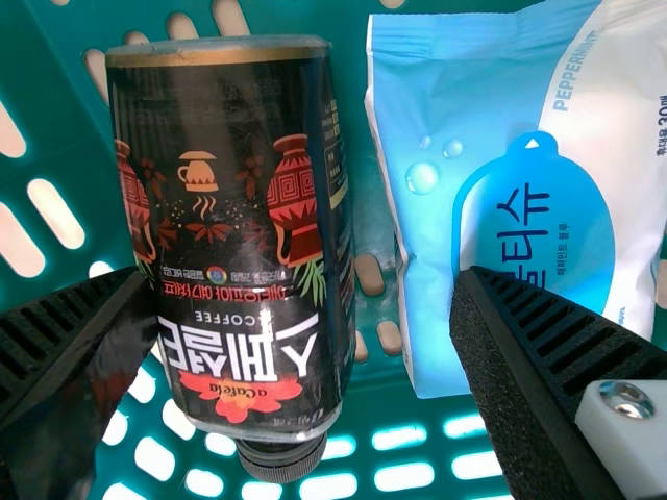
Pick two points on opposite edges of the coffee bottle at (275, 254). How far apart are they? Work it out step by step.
True size: about 6.0 cm
Opposite edges: (144, 272), (349, 245)
Size in pixels = sqrt((349 - 144)^2 + (272 - 245)^2) = 207 px
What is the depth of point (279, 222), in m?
0.104
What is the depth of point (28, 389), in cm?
7.0
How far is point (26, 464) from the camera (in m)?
0.064
